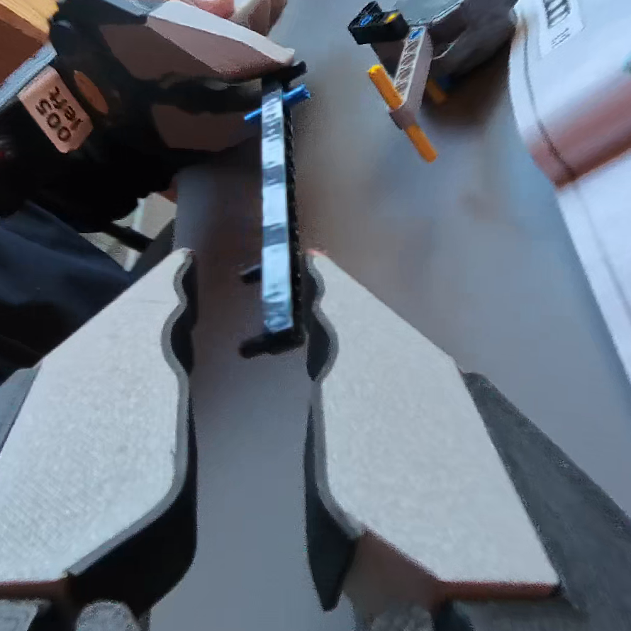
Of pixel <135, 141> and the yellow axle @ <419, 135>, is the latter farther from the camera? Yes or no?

No

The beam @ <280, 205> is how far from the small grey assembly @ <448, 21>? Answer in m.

Approximately 0.10 m

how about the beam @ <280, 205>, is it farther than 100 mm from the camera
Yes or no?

Yes

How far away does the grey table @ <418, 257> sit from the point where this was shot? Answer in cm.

Approximately 21 cm

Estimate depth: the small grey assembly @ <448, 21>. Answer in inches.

Approximately 8 in

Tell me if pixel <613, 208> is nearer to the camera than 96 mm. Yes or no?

No

